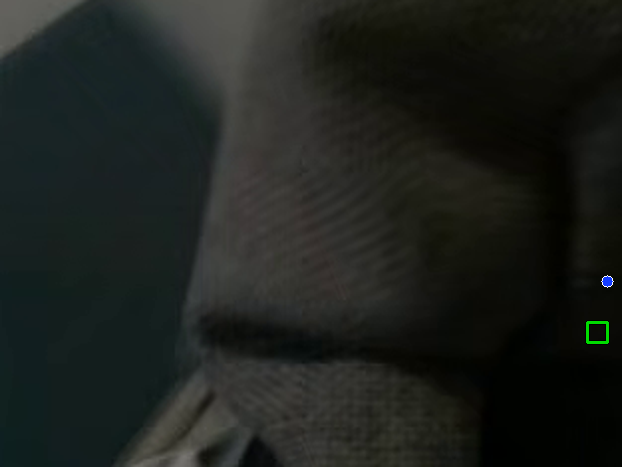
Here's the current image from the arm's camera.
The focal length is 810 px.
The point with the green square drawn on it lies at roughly 78 mm from the camera.
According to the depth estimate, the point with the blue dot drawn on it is 73 mm from the camera.
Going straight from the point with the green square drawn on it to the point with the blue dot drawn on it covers 8 mm.
